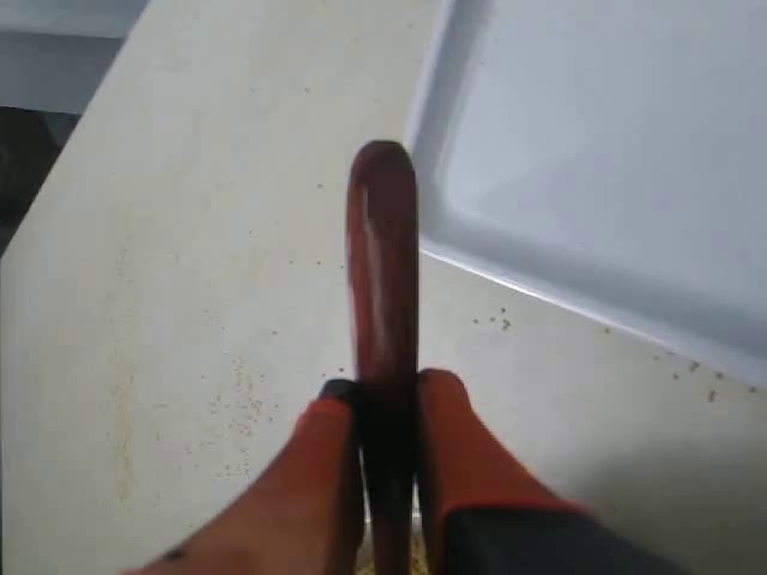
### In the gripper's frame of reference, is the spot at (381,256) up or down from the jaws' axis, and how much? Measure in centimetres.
Up: 4.2 centimeters.

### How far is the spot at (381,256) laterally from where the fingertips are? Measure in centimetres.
Left: 0.2 centimeters.

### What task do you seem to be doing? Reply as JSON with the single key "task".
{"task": "holding a dark reddish-brown utensil-like object over a table scattered with small grains, possibly to scoop or move them"}

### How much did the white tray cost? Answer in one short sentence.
I can't tell the tray's price from a photo.

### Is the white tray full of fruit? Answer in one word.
No

